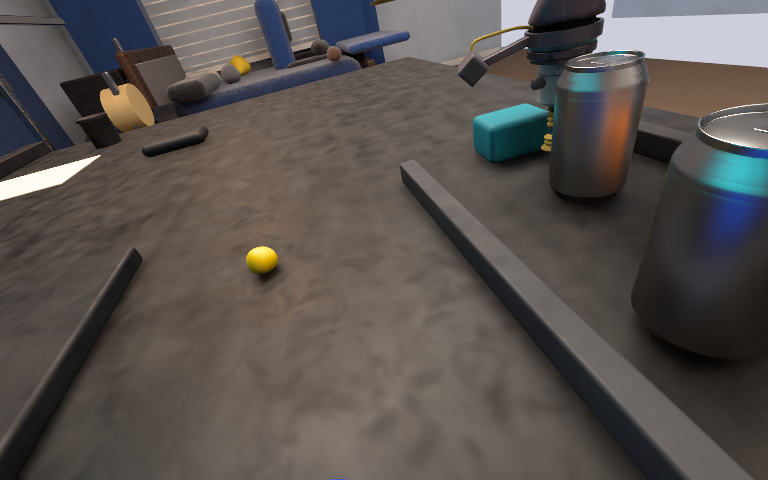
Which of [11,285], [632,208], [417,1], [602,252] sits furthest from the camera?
[417,1]

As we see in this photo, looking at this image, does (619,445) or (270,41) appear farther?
(270,41)

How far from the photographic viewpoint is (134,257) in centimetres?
39.4

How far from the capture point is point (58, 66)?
138.87 inches

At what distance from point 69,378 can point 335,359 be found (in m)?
0.215

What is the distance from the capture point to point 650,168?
1.158 feet

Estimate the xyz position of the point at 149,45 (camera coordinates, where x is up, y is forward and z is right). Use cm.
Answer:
(212.5, 371.1, -256.3)

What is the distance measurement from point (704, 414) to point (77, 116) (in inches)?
196.44

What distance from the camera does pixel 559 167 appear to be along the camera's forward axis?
317mm

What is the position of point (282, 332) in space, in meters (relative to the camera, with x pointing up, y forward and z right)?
(-0.073, 0.268, -0.080)

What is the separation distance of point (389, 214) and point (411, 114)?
0.382 meters

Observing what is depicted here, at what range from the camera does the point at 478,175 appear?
417mm

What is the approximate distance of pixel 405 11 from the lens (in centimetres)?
447.8

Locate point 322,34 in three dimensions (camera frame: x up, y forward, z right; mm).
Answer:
(2416, 3993, -723)

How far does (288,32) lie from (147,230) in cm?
376.9

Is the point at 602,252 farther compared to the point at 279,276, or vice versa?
the point at 279,276

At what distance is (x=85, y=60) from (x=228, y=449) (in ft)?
17.821

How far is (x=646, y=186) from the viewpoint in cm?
32.9

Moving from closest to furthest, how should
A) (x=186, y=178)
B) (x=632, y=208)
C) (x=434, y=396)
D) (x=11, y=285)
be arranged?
1. (x=434, y=396)
2. (x=632, y=208)
3. (x=11, y=285)
4. (x=186, y=178)

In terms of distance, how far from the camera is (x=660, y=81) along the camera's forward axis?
270.5 cm

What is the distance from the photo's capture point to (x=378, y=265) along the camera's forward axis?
0.313 metres

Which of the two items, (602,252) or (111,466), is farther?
(602,252)

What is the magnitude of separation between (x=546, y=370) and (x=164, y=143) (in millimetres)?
937
